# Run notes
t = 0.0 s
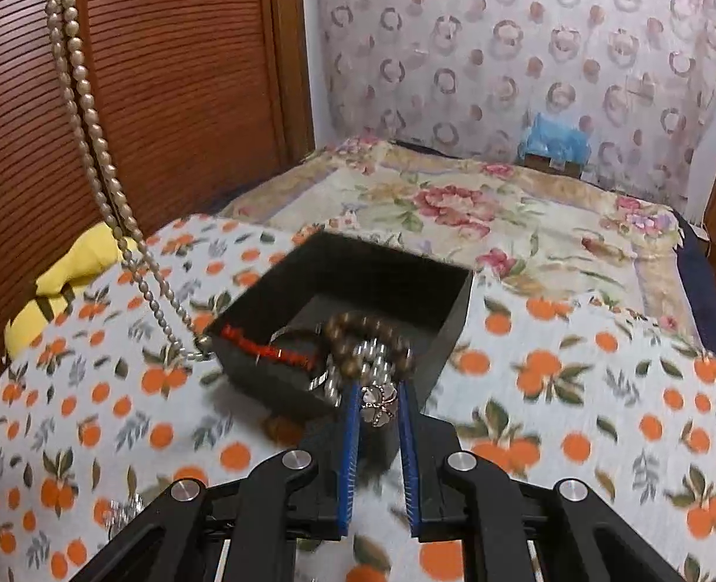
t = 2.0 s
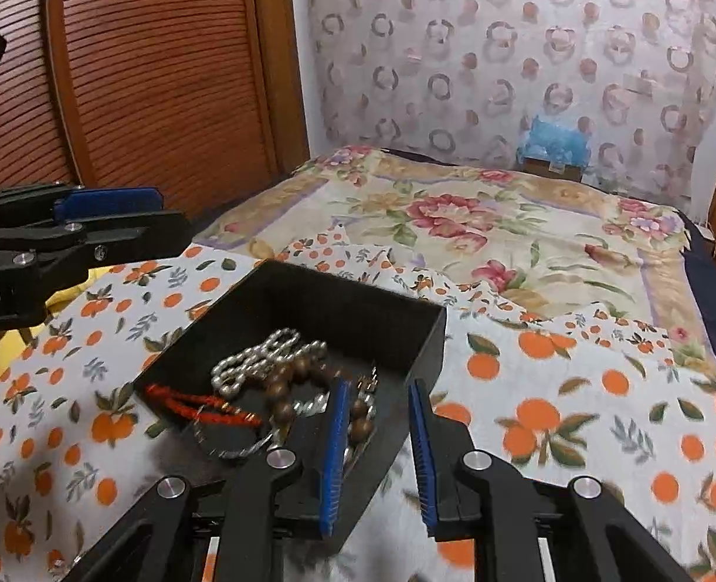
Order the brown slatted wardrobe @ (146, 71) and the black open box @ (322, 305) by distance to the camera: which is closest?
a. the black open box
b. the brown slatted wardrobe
a.
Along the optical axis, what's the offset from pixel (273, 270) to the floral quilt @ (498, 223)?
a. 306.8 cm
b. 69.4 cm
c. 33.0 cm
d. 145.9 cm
b.
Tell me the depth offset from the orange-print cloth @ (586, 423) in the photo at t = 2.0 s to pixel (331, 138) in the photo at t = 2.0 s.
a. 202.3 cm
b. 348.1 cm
a.
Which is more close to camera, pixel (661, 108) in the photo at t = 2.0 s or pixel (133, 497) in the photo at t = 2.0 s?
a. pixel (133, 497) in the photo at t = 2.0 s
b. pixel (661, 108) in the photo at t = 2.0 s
a.
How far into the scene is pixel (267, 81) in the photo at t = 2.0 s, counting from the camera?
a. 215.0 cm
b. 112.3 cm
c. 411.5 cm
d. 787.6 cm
b.
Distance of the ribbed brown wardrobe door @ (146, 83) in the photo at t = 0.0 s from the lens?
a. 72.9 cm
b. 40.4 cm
a.
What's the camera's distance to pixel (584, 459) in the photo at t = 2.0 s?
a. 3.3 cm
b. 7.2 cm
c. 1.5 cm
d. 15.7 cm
d.
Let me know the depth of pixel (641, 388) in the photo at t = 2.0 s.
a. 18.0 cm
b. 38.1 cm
a.
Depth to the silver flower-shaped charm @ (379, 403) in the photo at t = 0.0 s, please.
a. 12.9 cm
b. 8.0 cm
a.
